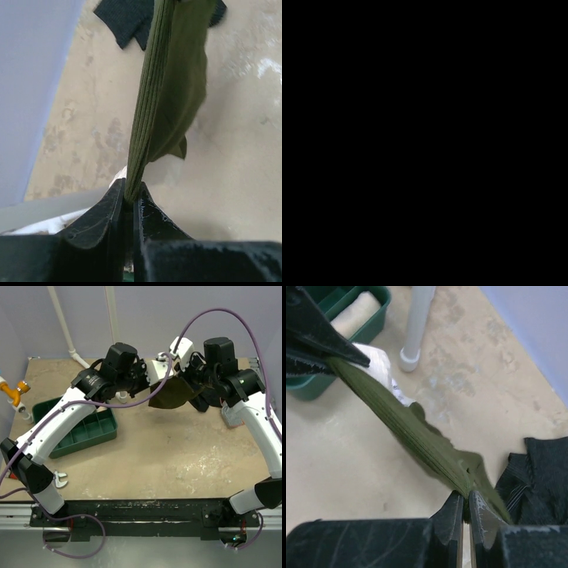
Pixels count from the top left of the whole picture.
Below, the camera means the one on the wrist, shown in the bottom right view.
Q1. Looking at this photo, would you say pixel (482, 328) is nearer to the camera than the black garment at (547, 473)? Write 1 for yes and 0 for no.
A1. 0

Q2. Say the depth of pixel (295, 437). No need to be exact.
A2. Maybe 0.45 meters.

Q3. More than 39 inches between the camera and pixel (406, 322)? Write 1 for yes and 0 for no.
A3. 0

